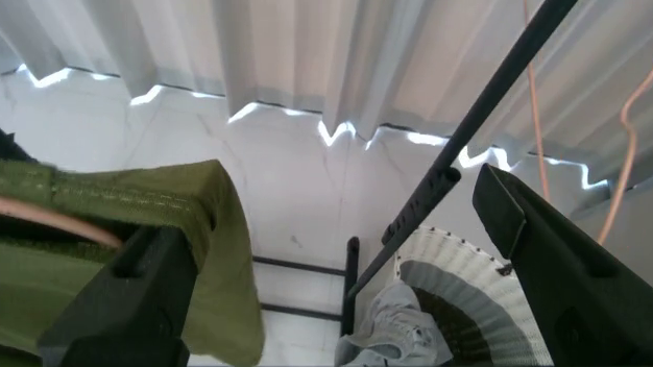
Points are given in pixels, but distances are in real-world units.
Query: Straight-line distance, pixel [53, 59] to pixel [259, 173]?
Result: about 38.5 in
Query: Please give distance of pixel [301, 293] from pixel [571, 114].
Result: about 43.8 in
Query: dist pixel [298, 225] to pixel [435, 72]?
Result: about 28.2 in
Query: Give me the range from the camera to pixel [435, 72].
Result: about 46.1 in
